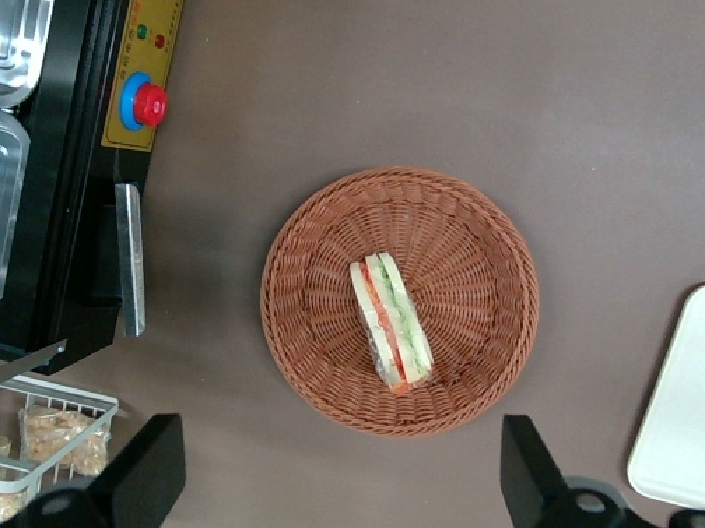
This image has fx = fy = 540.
<question>Can you tell how far the basket is from the camera? (in cm)</question>
<answer>About 59.8 cm.</answer>
<question>need width of the basket
(in cm)</question>
<answer>Maybe 29.6 cm.</answer>
<question>From the camera, how far is the sandwich? (in cm)</question>
<answer>I'd estimate 54.2 cm.</answer>
